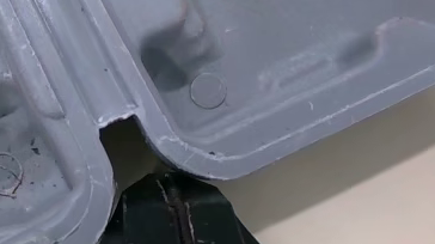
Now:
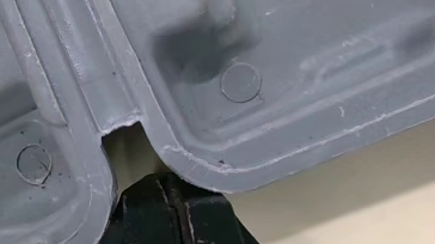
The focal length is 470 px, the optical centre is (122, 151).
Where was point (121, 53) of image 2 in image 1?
moved
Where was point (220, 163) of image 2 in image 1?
moved
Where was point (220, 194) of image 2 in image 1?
on the gripper
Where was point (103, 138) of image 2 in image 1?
moved
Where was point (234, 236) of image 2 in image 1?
on the gripper
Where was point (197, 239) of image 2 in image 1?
on the gripper
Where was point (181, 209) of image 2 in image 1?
on the gripper
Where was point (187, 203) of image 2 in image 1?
on the gripper
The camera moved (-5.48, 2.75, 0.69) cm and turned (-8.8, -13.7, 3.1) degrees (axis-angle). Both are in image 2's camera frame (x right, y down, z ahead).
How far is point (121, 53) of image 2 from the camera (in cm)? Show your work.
In image 1: it moved, so can't triangulate
Depth ≈ 8.7 cm
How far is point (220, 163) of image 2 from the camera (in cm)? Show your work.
In image 1: it moved, so can't triangulate
Depth ≈ 8.0 cm
